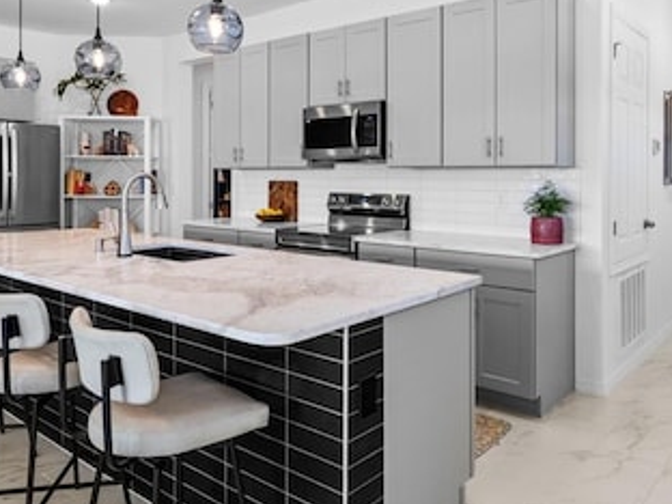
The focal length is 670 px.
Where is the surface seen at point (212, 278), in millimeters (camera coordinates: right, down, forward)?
(-459, 93, 2564)

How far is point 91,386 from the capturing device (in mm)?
1970

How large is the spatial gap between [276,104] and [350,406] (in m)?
3.76

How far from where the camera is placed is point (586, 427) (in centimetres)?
350

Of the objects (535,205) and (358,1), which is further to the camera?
(358,1)

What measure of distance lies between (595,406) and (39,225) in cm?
488

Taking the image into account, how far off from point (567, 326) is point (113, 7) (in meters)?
4.50

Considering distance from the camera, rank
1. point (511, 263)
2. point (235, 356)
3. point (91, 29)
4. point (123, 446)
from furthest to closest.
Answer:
point (91, 29)
point (511, 263)
point (235, 356)
point (123, 446)

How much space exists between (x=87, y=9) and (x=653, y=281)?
5.10 meters

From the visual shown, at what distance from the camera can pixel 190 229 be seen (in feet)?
18.8

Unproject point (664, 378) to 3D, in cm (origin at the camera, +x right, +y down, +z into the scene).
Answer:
(207, 78, 422)

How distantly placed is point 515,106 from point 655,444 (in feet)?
6.45

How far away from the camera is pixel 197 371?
2.57 meters

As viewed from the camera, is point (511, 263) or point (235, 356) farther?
point (511, 263)

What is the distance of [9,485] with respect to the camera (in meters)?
3.03

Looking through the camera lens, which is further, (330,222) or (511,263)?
(330,222)

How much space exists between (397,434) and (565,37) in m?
2.63

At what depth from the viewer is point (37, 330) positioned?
7.98 ft

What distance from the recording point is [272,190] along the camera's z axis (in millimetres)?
5978

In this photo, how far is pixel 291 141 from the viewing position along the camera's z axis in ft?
17.2

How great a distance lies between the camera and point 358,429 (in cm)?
205

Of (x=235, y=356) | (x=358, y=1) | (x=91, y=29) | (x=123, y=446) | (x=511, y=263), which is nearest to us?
(x=123, y=446)

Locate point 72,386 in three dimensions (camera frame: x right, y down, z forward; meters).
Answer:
(-0.91, 0.46, 2.45)
